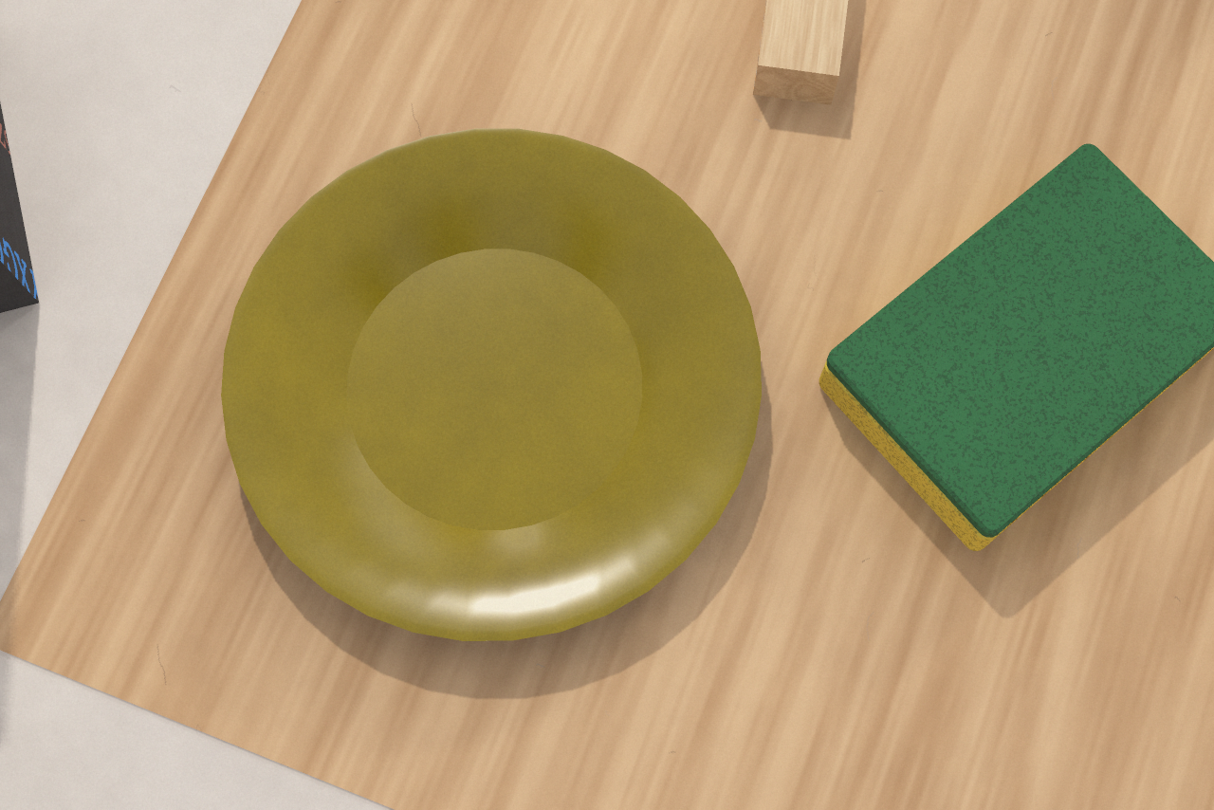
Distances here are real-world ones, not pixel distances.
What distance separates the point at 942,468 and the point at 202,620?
216 millimetres

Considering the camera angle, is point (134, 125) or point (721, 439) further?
point (134, 125)

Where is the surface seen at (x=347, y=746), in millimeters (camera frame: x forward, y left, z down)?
(468, 73, 96)

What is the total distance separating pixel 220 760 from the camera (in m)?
0.47

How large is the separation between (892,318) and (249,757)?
22.1 cm

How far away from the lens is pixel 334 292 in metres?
0.50

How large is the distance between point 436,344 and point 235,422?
64 millimetres

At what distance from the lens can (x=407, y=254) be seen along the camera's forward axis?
505mm

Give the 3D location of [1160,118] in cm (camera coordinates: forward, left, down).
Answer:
(52.7, -17.5, -9.1)

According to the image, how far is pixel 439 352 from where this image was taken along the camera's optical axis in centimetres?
49.9

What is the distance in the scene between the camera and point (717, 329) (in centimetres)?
49.1

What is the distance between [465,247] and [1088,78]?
206 millimetres

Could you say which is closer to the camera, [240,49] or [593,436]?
[593,436]

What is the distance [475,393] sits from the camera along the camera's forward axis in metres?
0.49

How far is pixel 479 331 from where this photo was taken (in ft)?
1.64

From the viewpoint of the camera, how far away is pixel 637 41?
1.754 ft
